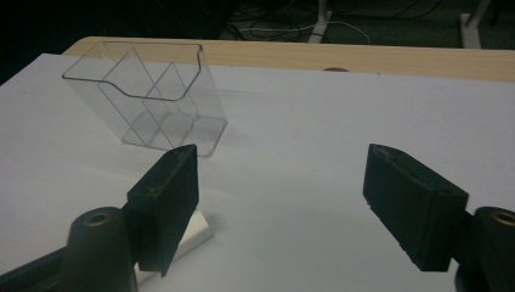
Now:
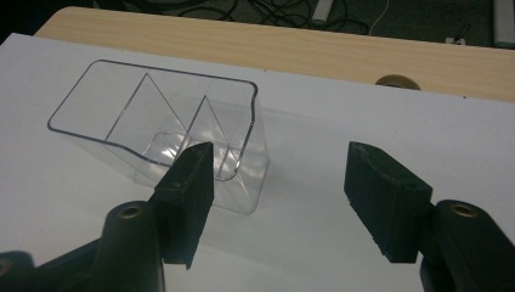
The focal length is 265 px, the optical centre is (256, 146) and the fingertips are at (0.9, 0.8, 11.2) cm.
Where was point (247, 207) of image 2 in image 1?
[204, 153]
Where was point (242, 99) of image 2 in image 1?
[192, 56]
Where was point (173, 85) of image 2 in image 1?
[149, 53]
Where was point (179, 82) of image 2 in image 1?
[153, 50]
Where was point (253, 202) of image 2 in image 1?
[210, 149]
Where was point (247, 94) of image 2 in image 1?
[194, 51]
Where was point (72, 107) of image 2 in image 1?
[80, 68]
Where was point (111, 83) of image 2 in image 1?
[108, 56]
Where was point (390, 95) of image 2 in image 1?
[323, 76]
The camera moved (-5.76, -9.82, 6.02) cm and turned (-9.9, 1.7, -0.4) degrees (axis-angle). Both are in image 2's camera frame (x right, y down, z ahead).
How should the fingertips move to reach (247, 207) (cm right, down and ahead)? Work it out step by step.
Match in image 1: (204, 153)
Lens distortion: small
Without the rotation = (204, 153) rotated by (9.9, -1.7, 0.4) degrees = (195, 106)
Disparity in y = 106 - 207 = -101 px
Pixels from centre = 106 - 146 = -40 px
Depth = (focal length · move down - pixels from centre · move ahead) / disparity = (265 · (-9.82) - (-40) · 6.02) / (-101) = (-2602.3 - (-240.8)) / (-101) = -2361.5 / (-101) = 23.4 cm
Right of the camera = (x - centre x) · depth / focal length = (247 - 256) · 23.4 / 265 = -0.8 cm
Down from the camera = (y - centre y) · depth / focal length = (207 - 146) · 23.4 / 265 = 5.4 cm
Offset = (right, down, depth) - fingertips = (-0.8, 5.4, 23.4) - (0.9, 0.8, 11.2) = (-1.7, 4.6, 12.2) cm
Between the fingers? no
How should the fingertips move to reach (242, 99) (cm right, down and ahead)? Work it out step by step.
Match in image 1: (192, 56)
Lens distortion: small
Without the rotation = (192, 56) rotated by (9.9, -1.7, 0.4) degrees = (179, 0)
Disparity in y = 0 - 99 = -99 px
Pixels from centre = 0 - 146 = -146 px
Depth = (focal length · move down - pixels from centre · move ahead) / disparity = (265 · (-9.82) - (-146) · 6.02) / (-99) = (-2602.3 - (-878.92)) / (-99) = -1723.38 / (-99) = 17.4 cm
Right of the camera = (x - centre x) · depth / focal length = (242 - 256) · 17.4 / 265 = -0.9 cm
Down from the camera = (y - centre y) · depth / focal length = (99 - 146) · 17.4 / 265 = -3.1 cm
Offset = (right, down, depth) - fingertips = (-0.9, -3.1, 17.4) - (0.9, 0.8, 11.2) = (-1.8, -3.9, 6.2) cm
Between the fingers? no
